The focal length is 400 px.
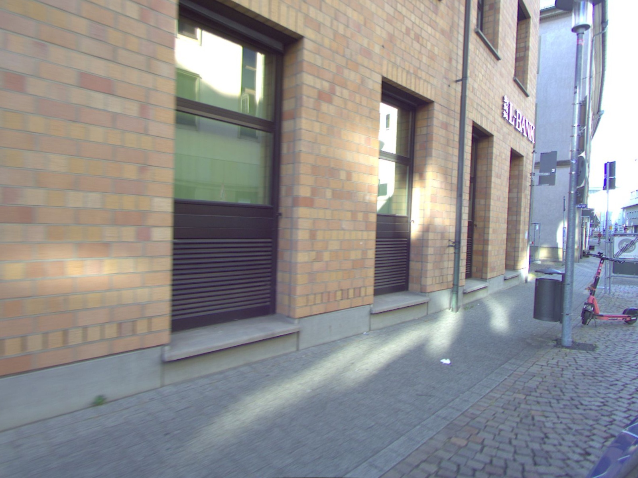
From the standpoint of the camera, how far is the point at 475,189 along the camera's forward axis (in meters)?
9.08

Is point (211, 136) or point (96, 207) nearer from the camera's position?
point (96, 207)

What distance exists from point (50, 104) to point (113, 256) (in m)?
1.14

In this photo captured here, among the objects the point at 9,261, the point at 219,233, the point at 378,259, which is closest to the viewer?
the point at 9,261

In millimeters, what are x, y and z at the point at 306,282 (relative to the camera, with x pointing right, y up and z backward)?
(-141, -500, -4712)

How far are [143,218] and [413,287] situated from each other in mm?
4886

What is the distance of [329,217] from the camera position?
16.1ft

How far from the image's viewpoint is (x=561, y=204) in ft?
70.4

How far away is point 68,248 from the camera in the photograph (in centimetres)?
295

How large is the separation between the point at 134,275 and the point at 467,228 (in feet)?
20.4

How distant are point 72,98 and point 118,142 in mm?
417

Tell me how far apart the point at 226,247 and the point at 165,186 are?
916 millimetres

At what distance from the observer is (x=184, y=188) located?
4144 mm

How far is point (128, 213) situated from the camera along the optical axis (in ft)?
10.6

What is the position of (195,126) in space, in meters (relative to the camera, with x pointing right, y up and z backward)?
(-1.32, 1.15, -4.19)

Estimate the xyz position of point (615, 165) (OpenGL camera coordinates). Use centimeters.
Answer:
(797, 189, -1067)

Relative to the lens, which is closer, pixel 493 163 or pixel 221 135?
pixel 221 135

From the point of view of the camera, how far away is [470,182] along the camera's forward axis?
301 inches

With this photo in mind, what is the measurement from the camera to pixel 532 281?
11.6m

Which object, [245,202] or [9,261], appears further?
[245,202]

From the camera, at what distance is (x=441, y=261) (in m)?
7.01

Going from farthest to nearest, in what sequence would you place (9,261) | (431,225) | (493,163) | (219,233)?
(493,163)
(431,225)
(219,233)
(9,261)

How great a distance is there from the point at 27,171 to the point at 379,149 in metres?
4.61
